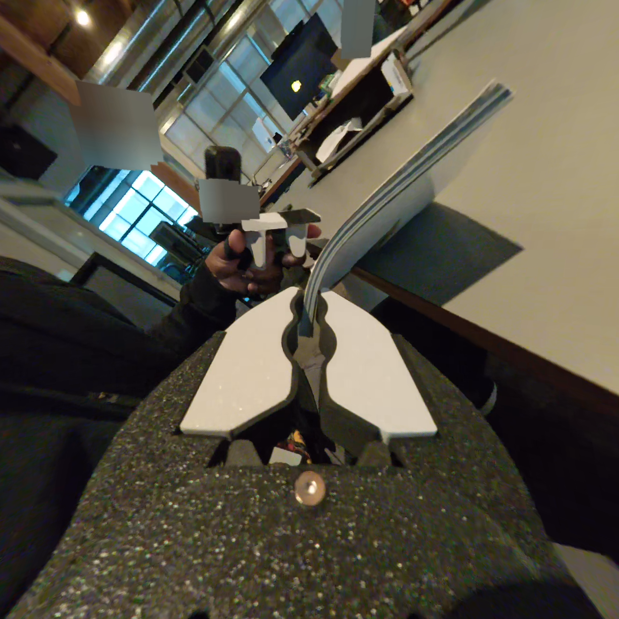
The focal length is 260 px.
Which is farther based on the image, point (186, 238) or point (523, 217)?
point (186, 238)

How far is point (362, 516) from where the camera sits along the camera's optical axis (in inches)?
1.81

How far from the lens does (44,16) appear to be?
2.69 meters

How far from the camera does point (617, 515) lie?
1.463 feet

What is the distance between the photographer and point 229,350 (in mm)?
86

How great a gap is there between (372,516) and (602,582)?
1.085ft

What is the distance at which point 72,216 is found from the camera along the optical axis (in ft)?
11.29

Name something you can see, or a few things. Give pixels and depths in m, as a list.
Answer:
- black tray (351, 110): 0.585 m
- dark grey sheet (445, 248): 0.175 m

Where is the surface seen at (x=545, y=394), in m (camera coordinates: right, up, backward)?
(0.590, -0.213, -0.649)

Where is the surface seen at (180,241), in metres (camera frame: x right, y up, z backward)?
(-0.878, 0.458, -1.762)

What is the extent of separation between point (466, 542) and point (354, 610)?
0.02 meters

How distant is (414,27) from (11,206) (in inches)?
154.81

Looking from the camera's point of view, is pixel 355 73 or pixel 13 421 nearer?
pixel 13 421

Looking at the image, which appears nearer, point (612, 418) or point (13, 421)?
point (612, 418)

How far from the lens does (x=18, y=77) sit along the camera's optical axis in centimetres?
282.3

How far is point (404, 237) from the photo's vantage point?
217 millimetres

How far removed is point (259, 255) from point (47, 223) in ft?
13.16

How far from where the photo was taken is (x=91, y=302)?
0.34 meters
